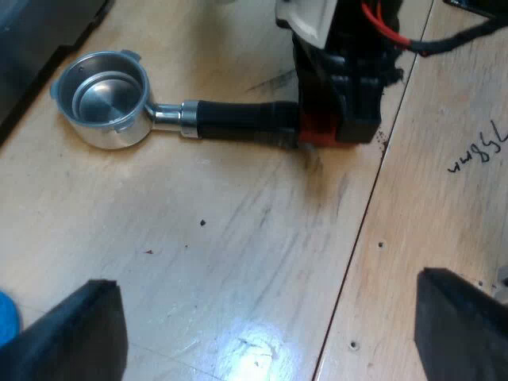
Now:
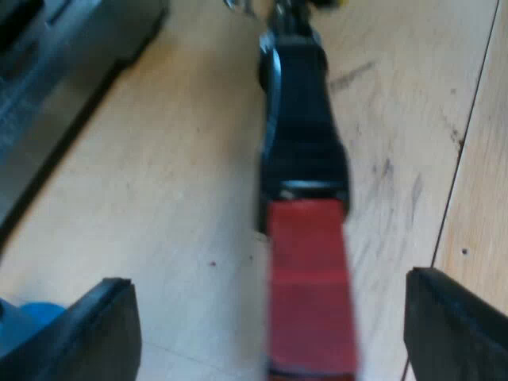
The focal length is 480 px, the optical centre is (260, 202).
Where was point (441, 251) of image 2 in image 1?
[360, 243]
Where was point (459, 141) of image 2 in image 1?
[384, 142]
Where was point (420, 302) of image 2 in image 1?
on the gripper
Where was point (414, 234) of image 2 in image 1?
[338, 228]
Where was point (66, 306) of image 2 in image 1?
[4, 291]
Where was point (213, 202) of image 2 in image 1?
[152, 193]
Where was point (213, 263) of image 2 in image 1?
[150, 252]
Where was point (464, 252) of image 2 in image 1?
[380, 245]
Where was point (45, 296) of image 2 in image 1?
out of view
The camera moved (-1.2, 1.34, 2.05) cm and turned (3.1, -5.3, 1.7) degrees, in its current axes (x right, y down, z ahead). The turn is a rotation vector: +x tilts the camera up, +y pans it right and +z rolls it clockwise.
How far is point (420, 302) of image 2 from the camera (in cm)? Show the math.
Same point in image 1: it moves with the camera, so can't triangulate
Depth by eye ≈ 10.9 cm
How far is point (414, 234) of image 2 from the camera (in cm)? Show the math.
Same point in image 1: (338, 228)
Lens distortion: small
Without the rotation = (338, 228) rotated by (-3.1, 5.3, -1.7) degrees = (386, 252)
Parallax in x = 386 - 414 = -28 px
Pixels from centre = 386 - 260 = 126 px
Depth = (focal length * move right - pixels from centre * move ahead) / parallax = (480 * (-1.2) - 126 * 2.05) / (-28) = (-576 - 258.3) / (-28) = -834.3 / (-28) = 29.8 cm
